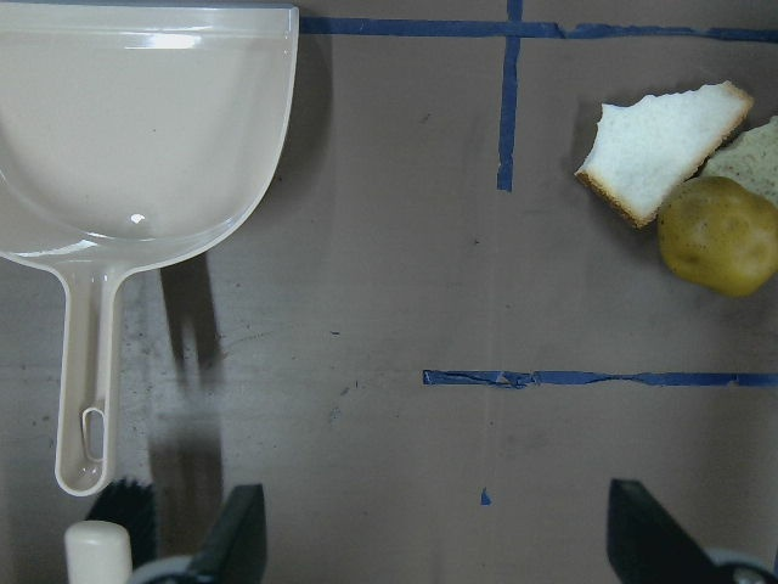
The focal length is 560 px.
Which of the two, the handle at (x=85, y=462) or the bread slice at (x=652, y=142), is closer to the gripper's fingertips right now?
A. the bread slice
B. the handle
B
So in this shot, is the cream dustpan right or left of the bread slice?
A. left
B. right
A
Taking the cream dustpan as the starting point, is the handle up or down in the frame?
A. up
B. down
B
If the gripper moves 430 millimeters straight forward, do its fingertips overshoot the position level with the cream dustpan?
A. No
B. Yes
B
